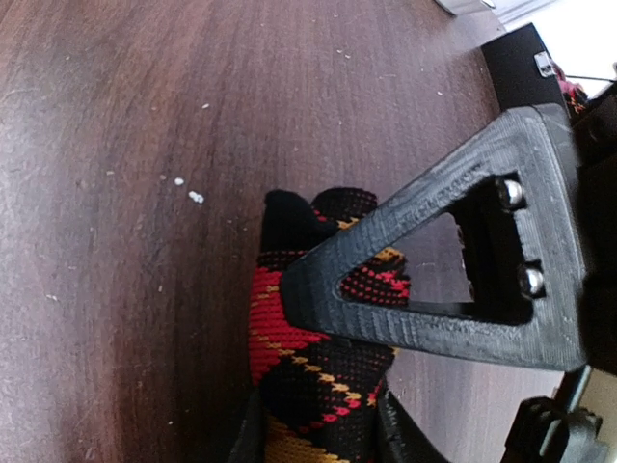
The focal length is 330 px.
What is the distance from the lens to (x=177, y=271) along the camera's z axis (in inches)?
3.49

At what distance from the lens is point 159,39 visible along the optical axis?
0.306 ft

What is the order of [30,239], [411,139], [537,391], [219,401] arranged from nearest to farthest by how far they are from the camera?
1. [30,239]
2. [219,401]
3. [411,139]
4. [537,391]

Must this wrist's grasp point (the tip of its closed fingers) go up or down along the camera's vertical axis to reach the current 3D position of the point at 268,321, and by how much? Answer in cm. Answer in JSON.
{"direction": "up", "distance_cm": 3.0}

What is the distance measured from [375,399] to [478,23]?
49.0 cm

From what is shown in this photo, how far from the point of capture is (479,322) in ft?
0.220

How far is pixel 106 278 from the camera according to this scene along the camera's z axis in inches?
2.98

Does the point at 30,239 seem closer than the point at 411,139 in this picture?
Yes

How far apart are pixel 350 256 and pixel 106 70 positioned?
0.310ft

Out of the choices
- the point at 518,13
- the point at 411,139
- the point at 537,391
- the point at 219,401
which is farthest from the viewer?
the point at 518,13

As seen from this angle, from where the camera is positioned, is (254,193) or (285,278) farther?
(254,193)

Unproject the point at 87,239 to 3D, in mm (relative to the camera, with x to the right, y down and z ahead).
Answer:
(-61, 3, 74)

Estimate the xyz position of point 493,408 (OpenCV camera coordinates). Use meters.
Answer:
(0.137, 0.136, 0.197)

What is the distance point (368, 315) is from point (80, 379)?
7.9cm

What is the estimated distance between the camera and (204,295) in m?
0.092

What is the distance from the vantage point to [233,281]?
99 millimetres

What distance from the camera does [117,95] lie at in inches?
3.27

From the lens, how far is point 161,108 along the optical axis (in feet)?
0.302

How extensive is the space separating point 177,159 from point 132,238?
0.028 meters

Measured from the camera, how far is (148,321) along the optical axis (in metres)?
0.081

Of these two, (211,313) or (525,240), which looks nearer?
(525,240)

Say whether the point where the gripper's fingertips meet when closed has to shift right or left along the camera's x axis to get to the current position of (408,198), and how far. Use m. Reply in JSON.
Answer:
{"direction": "right", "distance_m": 0.021}

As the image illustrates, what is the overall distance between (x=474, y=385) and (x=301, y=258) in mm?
173

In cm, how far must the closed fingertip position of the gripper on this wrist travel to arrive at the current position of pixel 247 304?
3.9

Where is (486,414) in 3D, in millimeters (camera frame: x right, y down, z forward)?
(126, 135, 189)

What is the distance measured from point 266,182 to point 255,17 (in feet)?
0.253

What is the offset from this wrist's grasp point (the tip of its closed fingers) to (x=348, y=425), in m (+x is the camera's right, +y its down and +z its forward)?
(0.007, -0.006, -0.022)
